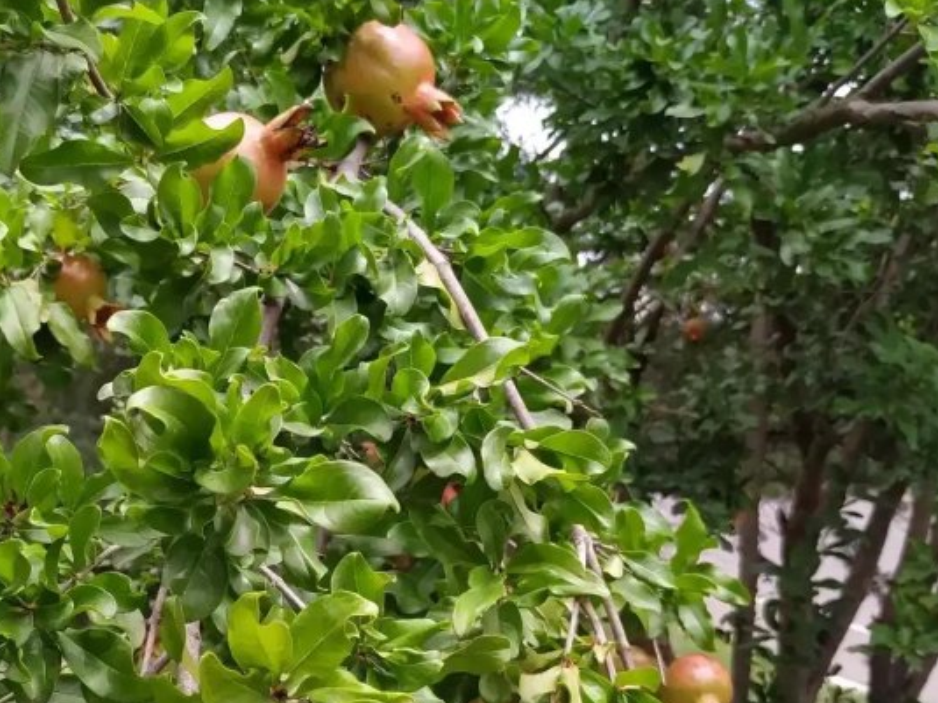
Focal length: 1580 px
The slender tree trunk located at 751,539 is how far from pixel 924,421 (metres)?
0.763 m
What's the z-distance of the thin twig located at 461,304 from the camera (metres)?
1.032 m
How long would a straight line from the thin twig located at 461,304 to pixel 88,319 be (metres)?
0.328 m
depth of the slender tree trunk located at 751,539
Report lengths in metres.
2.761 m
